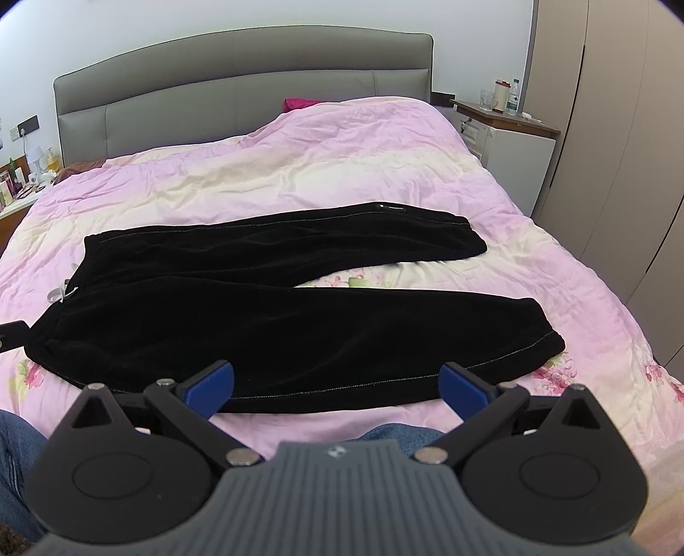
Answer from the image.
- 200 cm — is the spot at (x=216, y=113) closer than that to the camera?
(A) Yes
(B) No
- (A)
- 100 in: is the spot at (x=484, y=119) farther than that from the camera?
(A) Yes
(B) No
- (B)
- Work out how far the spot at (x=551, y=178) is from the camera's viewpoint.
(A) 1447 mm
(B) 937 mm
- (A)
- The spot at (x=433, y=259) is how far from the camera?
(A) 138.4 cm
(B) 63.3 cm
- (B)
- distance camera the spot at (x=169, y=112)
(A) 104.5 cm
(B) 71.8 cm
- (A)
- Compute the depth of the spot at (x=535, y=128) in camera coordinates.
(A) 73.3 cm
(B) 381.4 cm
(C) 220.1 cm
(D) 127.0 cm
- (D)
